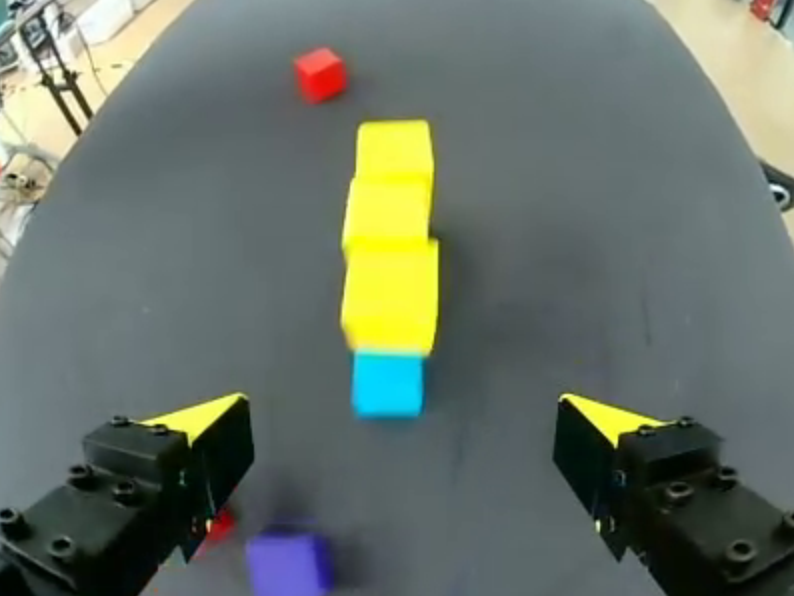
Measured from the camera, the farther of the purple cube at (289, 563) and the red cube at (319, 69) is the red cube.
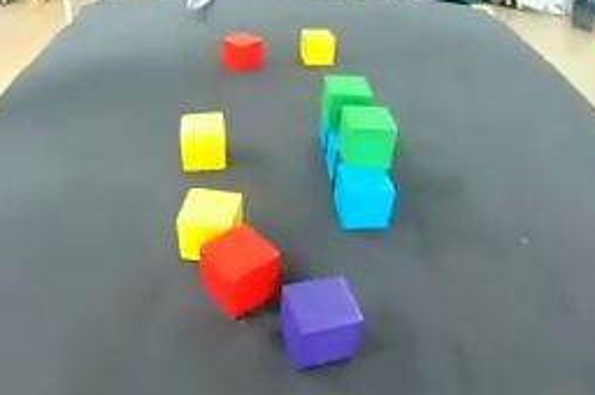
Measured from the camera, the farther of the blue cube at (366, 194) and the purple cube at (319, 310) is the blue cube.
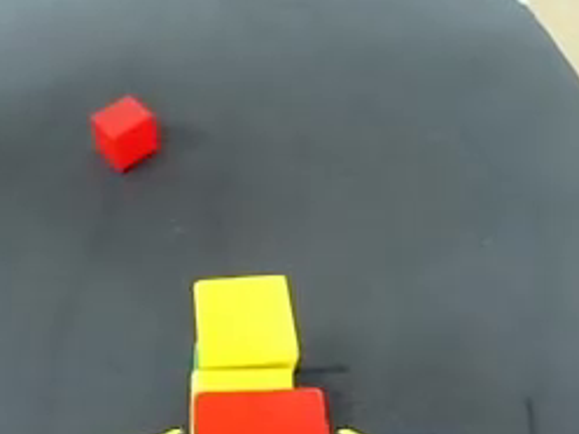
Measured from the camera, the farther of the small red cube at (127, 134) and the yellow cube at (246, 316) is the small red cube.
